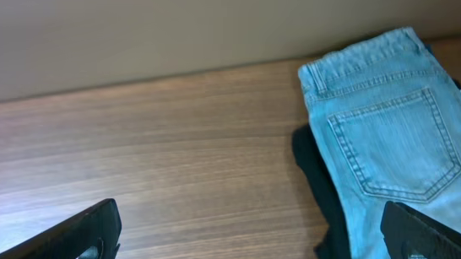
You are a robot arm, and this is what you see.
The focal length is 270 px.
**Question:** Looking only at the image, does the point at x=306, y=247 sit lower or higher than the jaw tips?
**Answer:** Lower.

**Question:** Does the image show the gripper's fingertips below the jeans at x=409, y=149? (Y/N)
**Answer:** Y.

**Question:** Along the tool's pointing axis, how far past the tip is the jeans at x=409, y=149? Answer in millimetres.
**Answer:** ~206 millimetres.

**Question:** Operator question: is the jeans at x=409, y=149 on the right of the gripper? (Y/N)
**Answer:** Y.

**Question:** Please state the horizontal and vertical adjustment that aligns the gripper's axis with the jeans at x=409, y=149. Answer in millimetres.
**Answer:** 181 millimetres right, 102 millimetres down.

